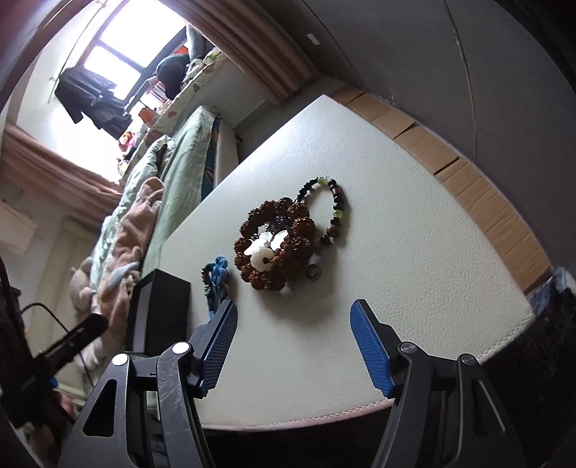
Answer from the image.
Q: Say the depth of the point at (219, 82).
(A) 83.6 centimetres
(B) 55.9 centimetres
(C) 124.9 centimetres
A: C
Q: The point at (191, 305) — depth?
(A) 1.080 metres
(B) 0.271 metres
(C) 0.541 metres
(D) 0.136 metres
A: B
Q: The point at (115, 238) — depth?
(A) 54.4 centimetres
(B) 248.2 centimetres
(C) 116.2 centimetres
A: A
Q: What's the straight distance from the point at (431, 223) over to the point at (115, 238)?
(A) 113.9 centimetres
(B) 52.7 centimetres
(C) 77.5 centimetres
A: C
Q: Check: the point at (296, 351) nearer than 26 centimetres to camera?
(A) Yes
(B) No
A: A
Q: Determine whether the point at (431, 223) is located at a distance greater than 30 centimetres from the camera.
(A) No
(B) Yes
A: A
